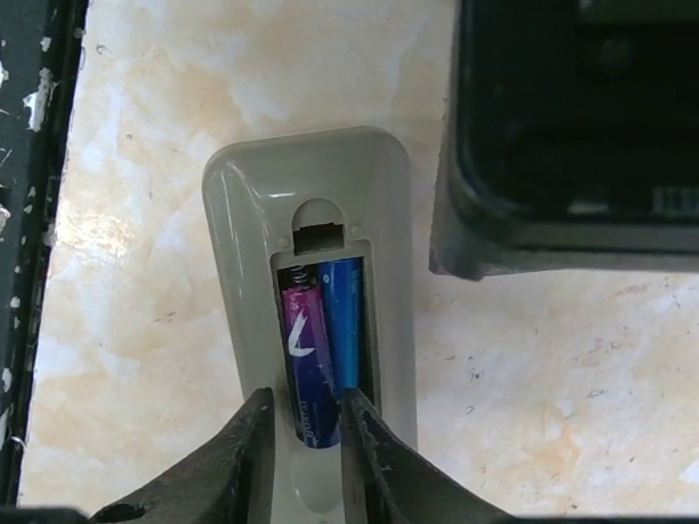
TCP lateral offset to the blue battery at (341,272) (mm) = right 8
